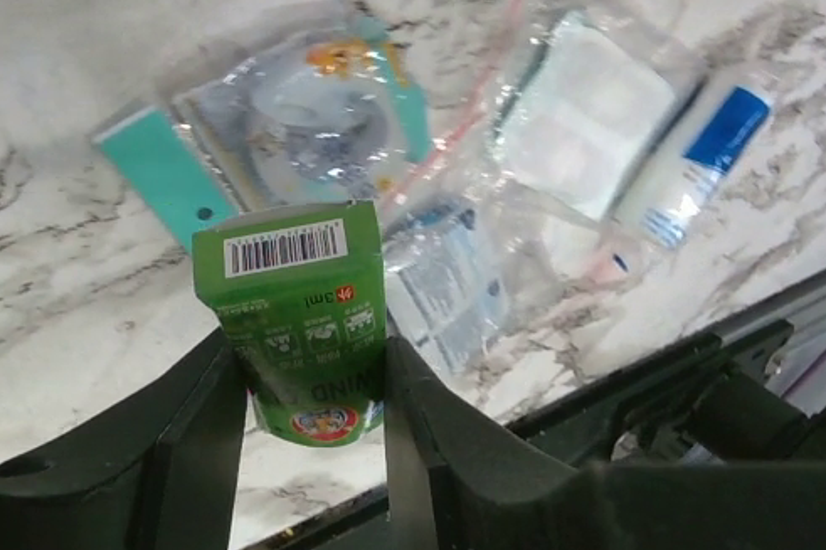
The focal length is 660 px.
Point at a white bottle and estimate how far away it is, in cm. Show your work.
Pixel: (675, 184)
Opposite edges: (669, 132), (727, 173)
Size in the image = √((727 − 669)² + (173 − 132)²) = 71 px
Physical size ≈ 3.2 cm
Depth = focal length × physical size ÷ size in the image = 660 × 3.2 ÷ 71 = 29.7 cm
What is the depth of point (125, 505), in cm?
6.4
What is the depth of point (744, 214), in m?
0.402
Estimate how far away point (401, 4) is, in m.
0.209
